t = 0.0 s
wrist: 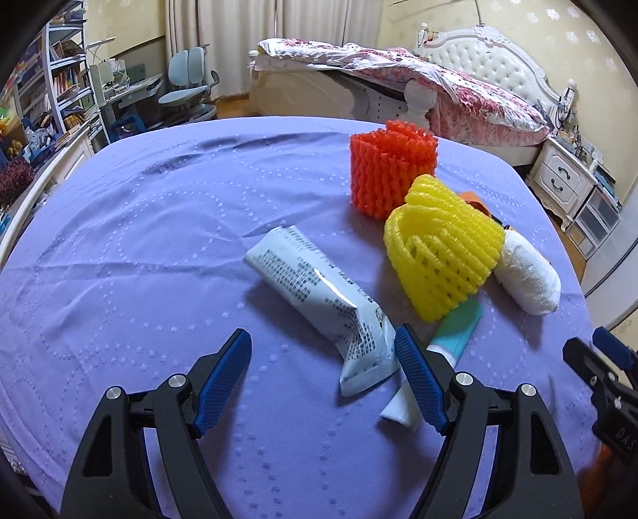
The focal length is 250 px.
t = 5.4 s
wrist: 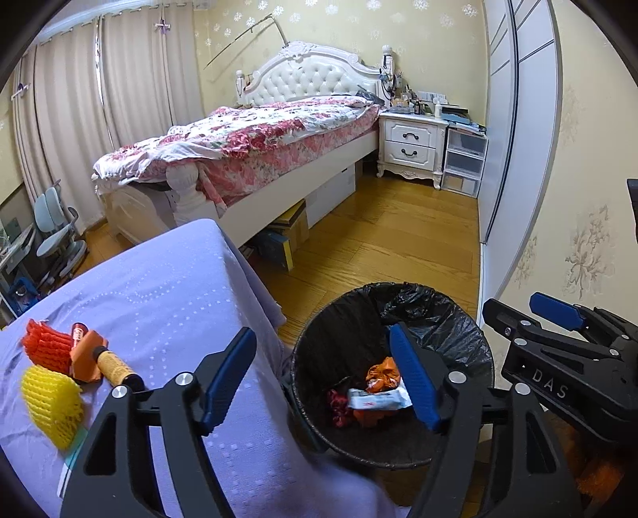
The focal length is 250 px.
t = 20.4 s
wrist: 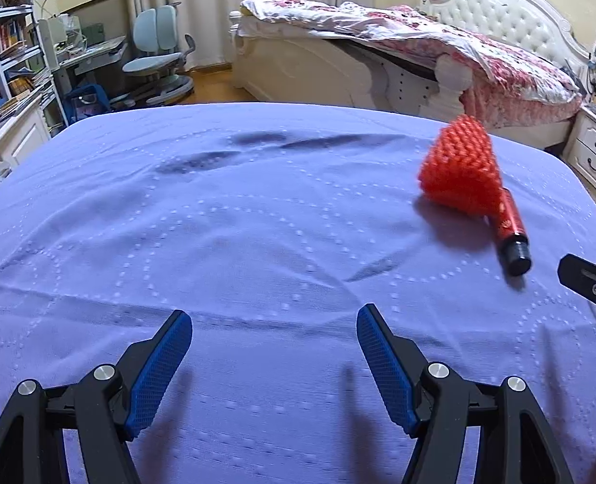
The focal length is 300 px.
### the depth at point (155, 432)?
9.8 centimeters

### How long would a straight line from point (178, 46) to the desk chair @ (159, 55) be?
17.2 centimeters

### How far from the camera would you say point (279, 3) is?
133.2 centimeters

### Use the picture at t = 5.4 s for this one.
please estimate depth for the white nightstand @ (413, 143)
157.9 centimeters

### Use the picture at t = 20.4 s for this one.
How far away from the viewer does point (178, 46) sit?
181.2 centimeters

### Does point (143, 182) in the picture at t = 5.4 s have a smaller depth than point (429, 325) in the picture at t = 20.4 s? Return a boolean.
False

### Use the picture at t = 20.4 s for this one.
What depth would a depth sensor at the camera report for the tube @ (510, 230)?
16.4 centimeters

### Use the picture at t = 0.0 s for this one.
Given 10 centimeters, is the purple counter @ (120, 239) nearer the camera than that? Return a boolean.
False

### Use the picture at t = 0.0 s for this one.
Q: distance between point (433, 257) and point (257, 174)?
17.1 centimeters

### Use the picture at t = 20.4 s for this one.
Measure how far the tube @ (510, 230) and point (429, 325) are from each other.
9.6 centimeters

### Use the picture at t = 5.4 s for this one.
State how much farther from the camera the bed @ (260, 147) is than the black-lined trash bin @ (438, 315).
40.9 centimeters

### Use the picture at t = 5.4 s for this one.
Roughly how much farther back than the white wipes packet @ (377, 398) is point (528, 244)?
15.4 centimeters

